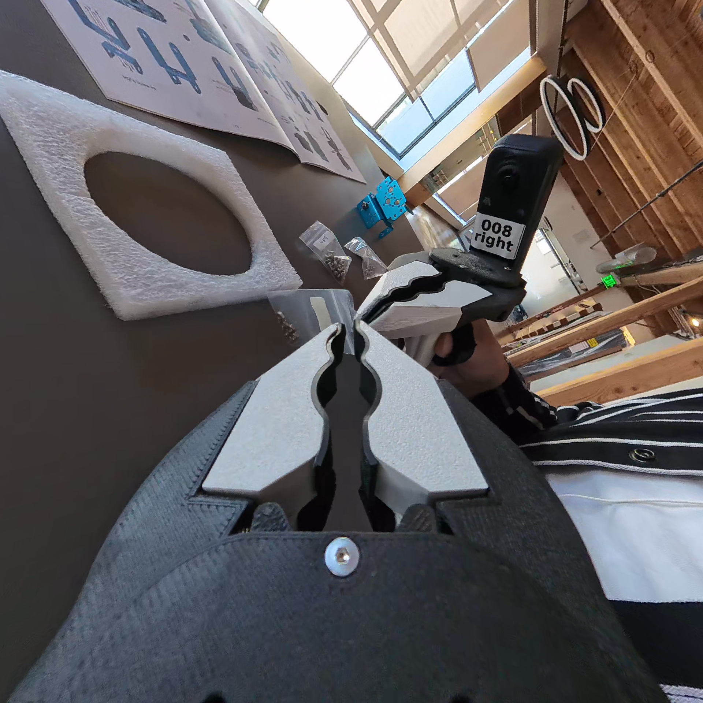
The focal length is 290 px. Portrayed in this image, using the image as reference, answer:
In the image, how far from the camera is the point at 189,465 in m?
0.069

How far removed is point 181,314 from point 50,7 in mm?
206

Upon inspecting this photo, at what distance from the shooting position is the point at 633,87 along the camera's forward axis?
3990mm

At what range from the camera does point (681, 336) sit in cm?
497.6

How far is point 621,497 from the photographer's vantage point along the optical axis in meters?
0.180

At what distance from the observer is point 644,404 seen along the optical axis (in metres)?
0.237

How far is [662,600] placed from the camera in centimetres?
13.2

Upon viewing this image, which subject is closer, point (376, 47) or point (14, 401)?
point (14, 401)

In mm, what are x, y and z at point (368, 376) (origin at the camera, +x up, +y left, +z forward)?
(-9, -6, 102)

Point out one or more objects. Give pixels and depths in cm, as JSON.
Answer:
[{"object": "white foam sheet", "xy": [57, 171], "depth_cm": 12.4}, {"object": "blue perforated metal bracket", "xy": [384, 205], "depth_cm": 41.8}, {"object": "open printed instruction booklet", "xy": [171, 57], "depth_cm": 23.6}, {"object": "dark bench", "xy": [76, 380], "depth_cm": 10.8}]

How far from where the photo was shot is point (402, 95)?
177.51 inches

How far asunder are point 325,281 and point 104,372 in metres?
0.188

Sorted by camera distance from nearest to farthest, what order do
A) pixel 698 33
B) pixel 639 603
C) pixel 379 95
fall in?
pixel 639 603 → pixel 698 33 → pixel 379 95

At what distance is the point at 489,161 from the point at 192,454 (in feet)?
0.817

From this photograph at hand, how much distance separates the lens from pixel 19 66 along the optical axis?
14.4cm

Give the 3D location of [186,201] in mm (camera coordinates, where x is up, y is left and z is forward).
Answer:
(95, 104, 186)

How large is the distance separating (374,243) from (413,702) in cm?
43.1

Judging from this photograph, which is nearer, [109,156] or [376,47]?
[109,156]
